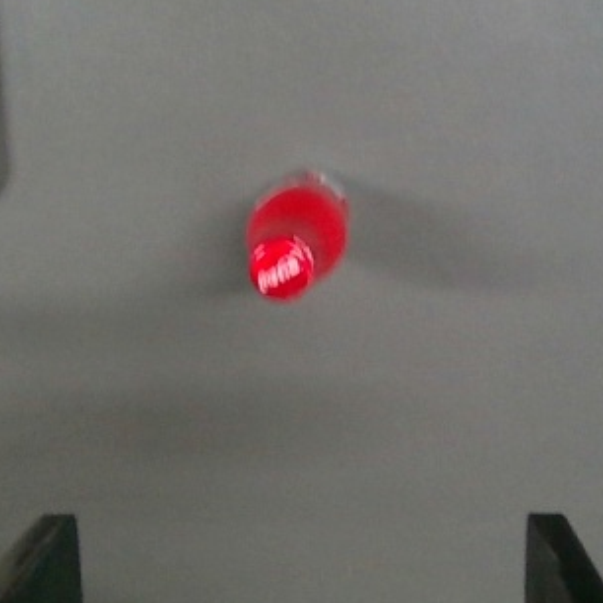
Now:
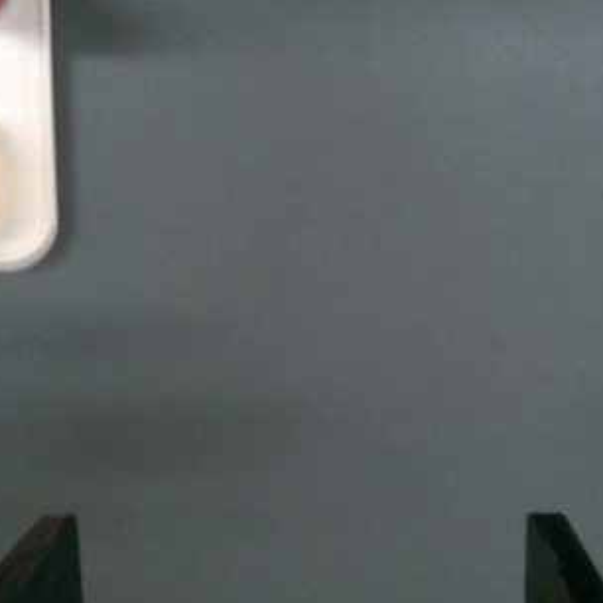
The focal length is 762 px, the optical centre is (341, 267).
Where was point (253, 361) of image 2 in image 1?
[193, 298]
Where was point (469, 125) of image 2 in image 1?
[403, 48]
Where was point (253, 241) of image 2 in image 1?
[186, 176]
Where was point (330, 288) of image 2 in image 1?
hidden
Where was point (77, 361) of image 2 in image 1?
[19, 302]
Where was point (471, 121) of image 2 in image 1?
[405, 44]
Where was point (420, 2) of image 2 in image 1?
out of view
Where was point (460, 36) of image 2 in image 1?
out of view
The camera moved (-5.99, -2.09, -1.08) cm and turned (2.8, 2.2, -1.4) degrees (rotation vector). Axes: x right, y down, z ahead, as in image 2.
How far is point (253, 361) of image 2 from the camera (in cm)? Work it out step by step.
Match in image 1: (193, 298)
Lens distortion: small
Corrected for the turn = (193, 298) rotated by (-2.8, -2.2, 1.4) degrees = (161, 332)
Shift in x = 161 − 253 = -92 px
Pixels from centre = 161 − 341 = -180 px
Depth = (focal length × move right − pixels from centre × move ahead) ÷ shift = (762 × (-5.99) − (-180) × (-1.08)) ÷ (-92) = (-4564.38 − 194.4) ÷ (-92) = -4758.78 ÷ (-92) = 51.7 cm
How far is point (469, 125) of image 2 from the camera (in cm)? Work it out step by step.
Match in image 1: (403, 48)
Lens distortion: small
Corrected for the turn = (403, 48) rotated by (-2.8, -2.2, 1.4) degrees = (378, 89)
Shift in x = 378 − 469 = -91 px
Pixels from centre = 378 − 341 = 37 px
Depth = (focal length × move right − pixels from centre × move ahead) ÷ shift = (762 × (-5.99) − 37 × (-1.08)) ÷ (-91) = (-4564.38 − (-39.96)) ÷ (-91) = -4524.42 ÷ (-91) = 49.7 cm
